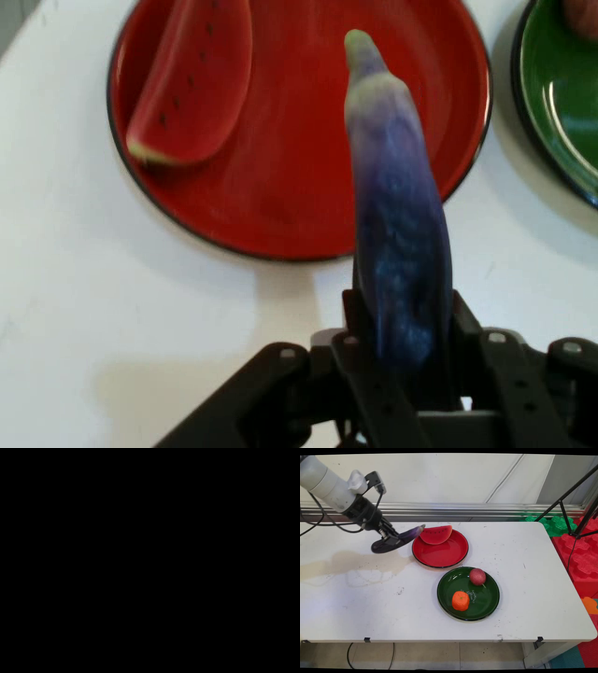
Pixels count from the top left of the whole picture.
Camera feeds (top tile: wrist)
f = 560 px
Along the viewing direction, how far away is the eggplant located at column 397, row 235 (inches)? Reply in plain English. The range from the camera to the eggplant located at column 397, row 235 is 6.0 in.
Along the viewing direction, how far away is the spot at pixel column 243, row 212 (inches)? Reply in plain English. The range from the camera to the spot at pixel column 243, row 212 is 14.6 in.
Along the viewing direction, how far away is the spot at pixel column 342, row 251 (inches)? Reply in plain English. The range from the camera to the spot at pixel column 342, row 251 is 13.1 in.
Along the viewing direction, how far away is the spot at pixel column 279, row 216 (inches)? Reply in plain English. The range from the camera to the spot at pixel column 279, row 216 is 14.6 in.
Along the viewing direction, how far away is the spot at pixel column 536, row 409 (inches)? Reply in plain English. The range from the camera to the spot at pixel column 536, row 409 is 3.9 in.
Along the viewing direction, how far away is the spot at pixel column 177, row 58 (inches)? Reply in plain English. The range from the camera to the spot at pixel column 177, row 58 is 12.6 in.
